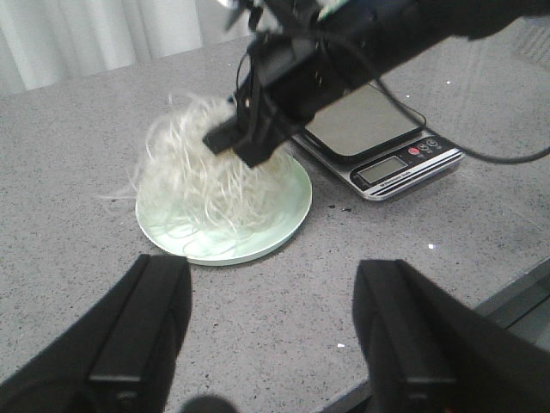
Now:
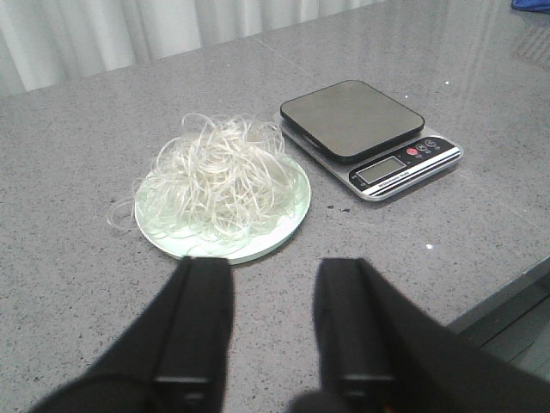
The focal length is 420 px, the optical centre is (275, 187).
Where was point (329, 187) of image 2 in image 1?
[330, 186]
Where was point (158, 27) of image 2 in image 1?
[159, 26]
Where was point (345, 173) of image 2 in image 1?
[347, 172]
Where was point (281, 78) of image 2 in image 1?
hidden
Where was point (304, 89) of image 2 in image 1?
hidden
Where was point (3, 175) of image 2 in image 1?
[3, 174]
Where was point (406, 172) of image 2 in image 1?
[408, 172]
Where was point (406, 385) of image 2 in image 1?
on the gripper
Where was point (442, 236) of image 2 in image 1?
[443, 235]
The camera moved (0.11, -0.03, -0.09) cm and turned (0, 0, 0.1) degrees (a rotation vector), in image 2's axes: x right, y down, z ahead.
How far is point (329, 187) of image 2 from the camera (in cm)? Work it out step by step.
Same point in image 1: (330, 186)
Lens distortion: small
With the camera's turn undone = (330, 186) rotated by (0, 0, -0.1) degrees = (330, 186)
Parallax in x = 330 − 329 = 1 px, too small to triangulate
Estimated depth ≈ 47.4 cm
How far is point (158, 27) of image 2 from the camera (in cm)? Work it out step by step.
Same point in image 1: (159, 26)
Lens distortion: small
With the camera's turn undone = (159, 26) rotated by (0, 0, -0.1) degrees = (159, 26)
Parallax in x = 159 − 158 = 1 px, too small to triangulate
Estimated depth ≈ 74.8 cm
